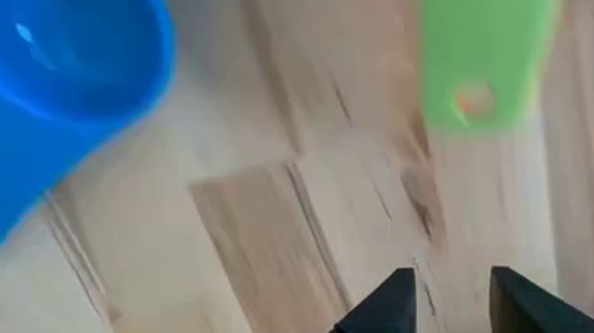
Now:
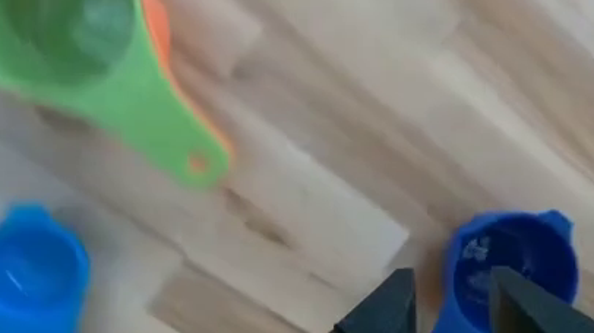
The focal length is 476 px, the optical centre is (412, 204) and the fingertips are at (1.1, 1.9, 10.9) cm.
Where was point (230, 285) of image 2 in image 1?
[323, 232]
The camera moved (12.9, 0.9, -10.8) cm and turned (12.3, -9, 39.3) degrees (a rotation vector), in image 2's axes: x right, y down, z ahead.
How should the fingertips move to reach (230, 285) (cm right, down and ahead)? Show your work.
In image 1: (323, 232)
Lens distortion: small
Corrected for the turn = (323, 232) rotated by (-12.3, 9, -39.3) degrees = (465, 356)
Disparity in x = 465 - 230 = 235 px
Pixels from centre = 465 - 412 = 53 px
Depth = (focal length * move right - pixels from centre * move ahead) / disparity = (476 * 12.9 - 53 * (-10.8)) / 235 = (6140.4 - (-572.4)) / 235 = 6712.8 / 235 = 28.6 cm
Right of the camera = (x - centre x) * depth / focal length = (230 - 412) * 28.6 / 476 = -10.9 cm
Down from the camera = (y - centre y) * depth / focal length = (285 - 204) * 28.6 / 476 = 4.9 cm
From the fingertips = (right, down, depth) - fingertips = (-10.9, 4.9, 28.6) - (1.1, 1.9, 10.9) = (-12.0, 3.0, 17.7) cm
Between the fingers? no
